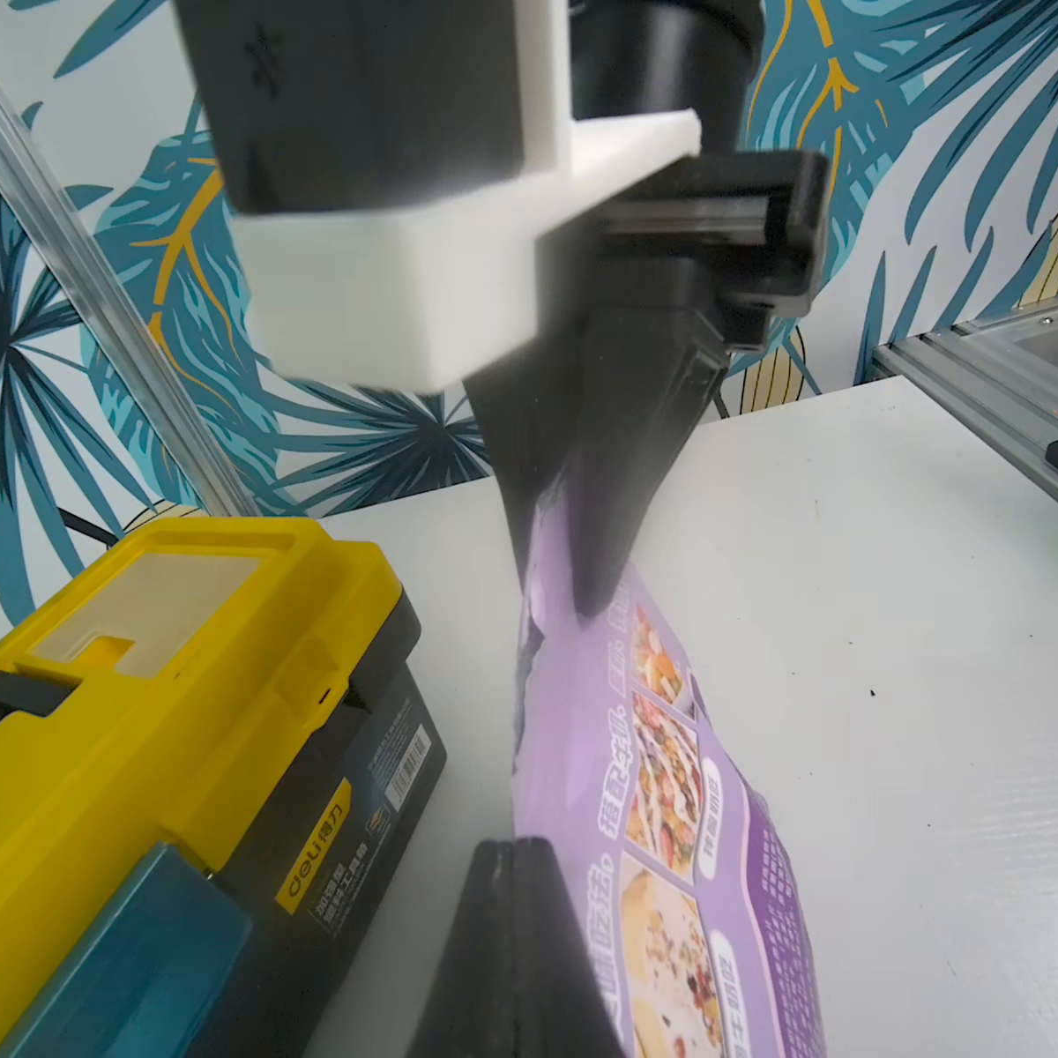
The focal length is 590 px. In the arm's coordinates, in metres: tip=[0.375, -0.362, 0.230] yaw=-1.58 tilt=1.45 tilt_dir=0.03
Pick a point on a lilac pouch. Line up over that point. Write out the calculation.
Lilac pouch: at (673, 824)
Going straight down, the gripper lands: below the picture
Offset right in the picture ≈ 0.026 m
Offset up in the picture ≈ 0.035 m
Picture right, in the arm's axes = (cos(yaw), sin(yaw)) = (cos(-1.58), sin(-1.58)) = (-0.009, -1.000)
Picture up, in the arm's axes = (-sin(yaw), cos(yaw)) = (1.000, -0.009)
Move = offset right × picture right + offset up × picture up = 0.026 × (-0.009, -1.000) + 0.035 × (1.000, -0.009) = (0.035, -0.026) m
New position = tip + move = (0.375, -0.362) + (0.035, -0.026) = (0.410, -0.388) m
Length of the move = √(0.035² + (-0.026)²) = 0.044 m
Lined up before moving (within 0.02 m)? 0.044 ≥ 0.02, so no
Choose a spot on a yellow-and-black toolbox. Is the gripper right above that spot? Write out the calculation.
Yellow-and-black toolbox: at (32, 779)
Going straight down, the gripper lands: below the picture
Offset right in the picture ≈ -0.184 m
Offset up in the picture ≈ 0.073 m
Picture right, in the arm's axes = (cos(yaw), sin(yaw)) = (cos(-1.58), sin(-1.58)) = (-0.009, -1.000)
Picture up, in the arm's axes = (-sin(yaw), cos(yaw)) = (1.000, -0.009)
Move = offset right × picture right + offset up × picture up = -0.184 × (-0.009, -1.000) + 0.073 × (1.000, -0.009) = (0.075, 0.183) m
New position = tip + move = (0.375, -0.362) + (0.075, 0.183) = (0.450, -0.179) m
Length of the move = √(0.075² + 0.183²) = 0.198 m
Lined up (within 0.02 m)? 0.198 ≥ 0.02, so no
